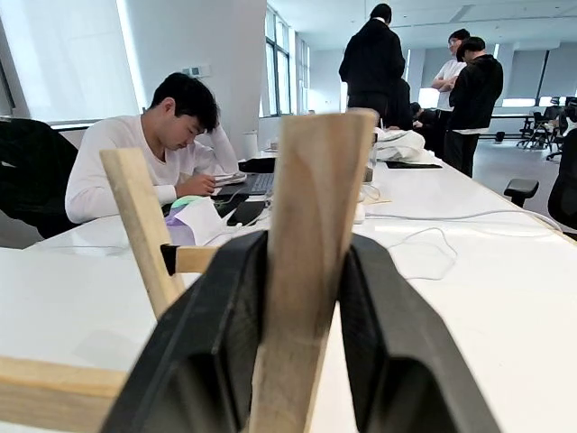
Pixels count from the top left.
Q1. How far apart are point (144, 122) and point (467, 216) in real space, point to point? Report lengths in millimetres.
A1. 987mm

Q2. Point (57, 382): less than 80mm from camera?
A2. No

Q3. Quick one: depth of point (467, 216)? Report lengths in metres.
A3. 0.554m

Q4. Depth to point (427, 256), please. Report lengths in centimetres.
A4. 42.9cm

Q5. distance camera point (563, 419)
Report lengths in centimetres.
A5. 20.5cm

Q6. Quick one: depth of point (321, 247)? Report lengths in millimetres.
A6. 75mm

